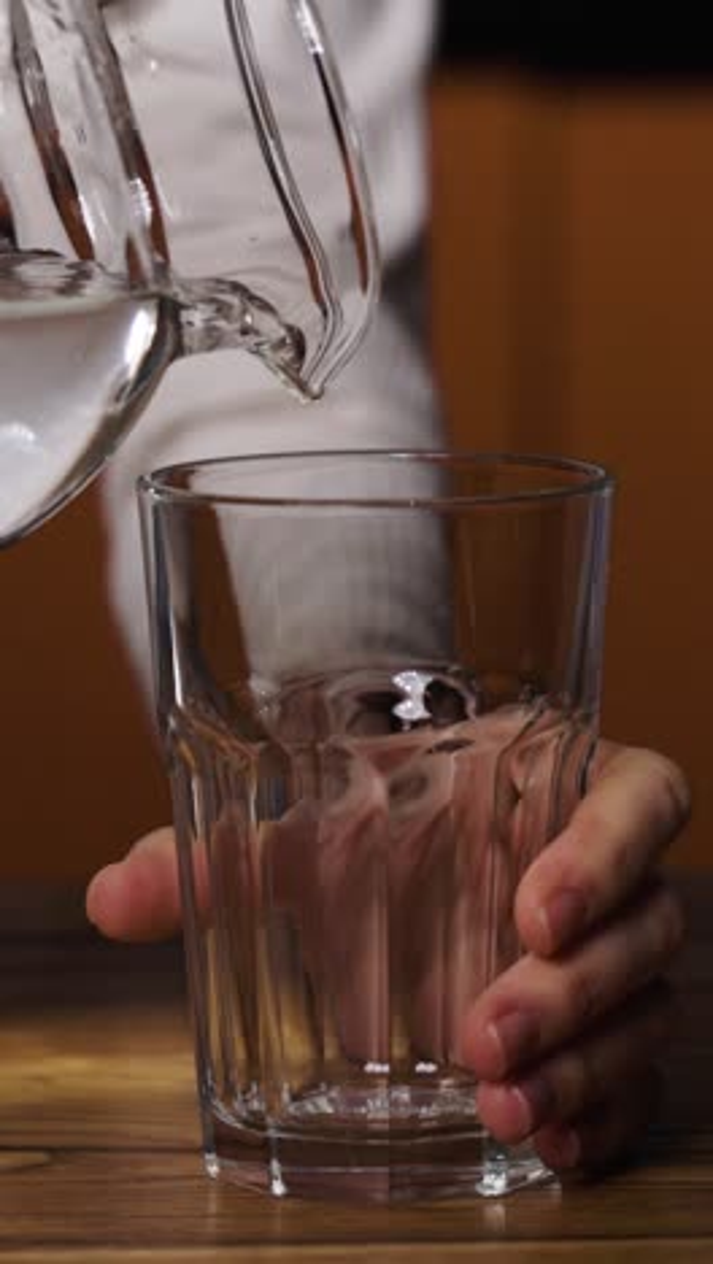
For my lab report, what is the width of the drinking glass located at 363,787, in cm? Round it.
Approximately 8 cm.
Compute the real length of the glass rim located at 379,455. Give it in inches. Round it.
Approximately 3 in.
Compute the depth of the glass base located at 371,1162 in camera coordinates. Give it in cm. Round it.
Approximately 81 cm.
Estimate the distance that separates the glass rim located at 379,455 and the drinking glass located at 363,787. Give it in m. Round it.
Approximately 0.07 m.
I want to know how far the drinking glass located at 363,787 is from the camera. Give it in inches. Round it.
Approximately 32 in.
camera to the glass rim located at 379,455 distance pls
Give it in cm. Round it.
Approximately 85 cm.
